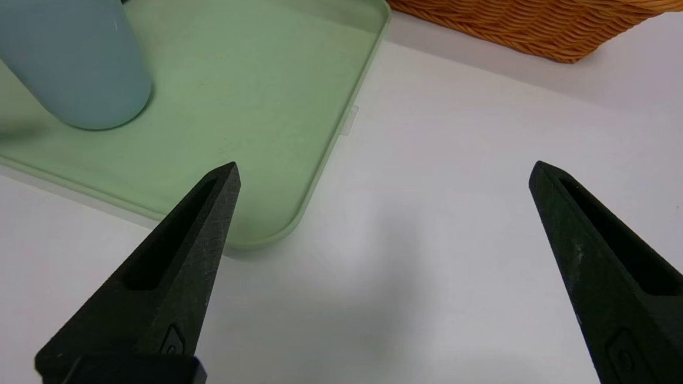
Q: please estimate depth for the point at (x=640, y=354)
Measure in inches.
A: 2.6 in
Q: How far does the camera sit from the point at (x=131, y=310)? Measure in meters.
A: 0.067 m
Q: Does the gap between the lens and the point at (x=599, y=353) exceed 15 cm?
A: no
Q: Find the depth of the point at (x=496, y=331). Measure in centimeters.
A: 21.3 cm
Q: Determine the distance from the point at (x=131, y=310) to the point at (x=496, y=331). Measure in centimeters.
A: 20.1 cm
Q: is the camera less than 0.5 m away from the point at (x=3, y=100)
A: yes
